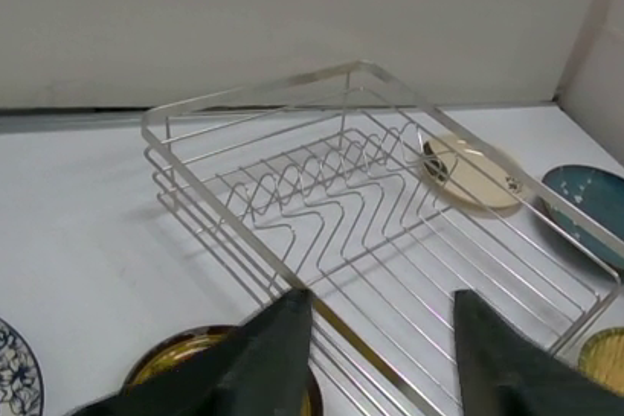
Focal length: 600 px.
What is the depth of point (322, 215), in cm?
66.7
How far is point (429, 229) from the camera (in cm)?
70.2
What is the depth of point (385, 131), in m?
0.831
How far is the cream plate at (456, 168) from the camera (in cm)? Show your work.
Real span ≈ 14.4 cm
Edge pixels: (424, 143), (508, 207)
Apparent span = √((508 - 424)² + (207 - 143)²) = 106 px
Depth = focal length × real span / apparent span = 600 × 14.4 / 106 = 81.5 cm
